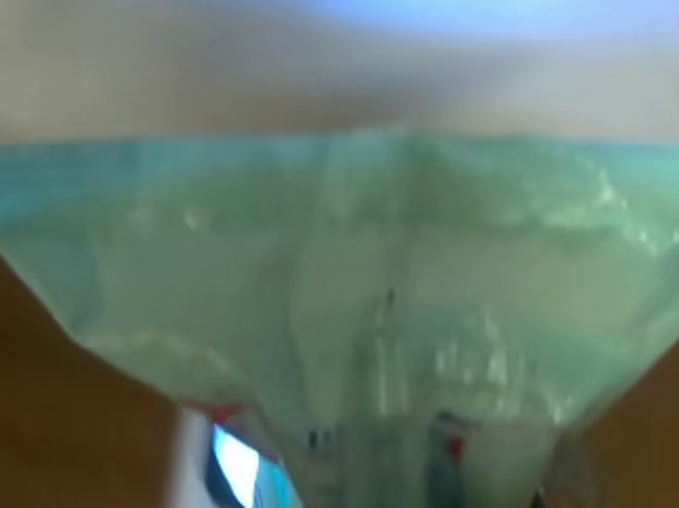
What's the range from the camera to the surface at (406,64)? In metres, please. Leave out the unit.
0.200

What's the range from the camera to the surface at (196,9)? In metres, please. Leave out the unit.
0.207

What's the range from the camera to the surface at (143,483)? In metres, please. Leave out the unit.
0.251

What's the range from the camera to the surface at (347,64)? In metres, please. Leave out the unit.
0.208

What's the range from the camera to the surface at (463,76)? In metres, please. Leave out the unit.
0.196

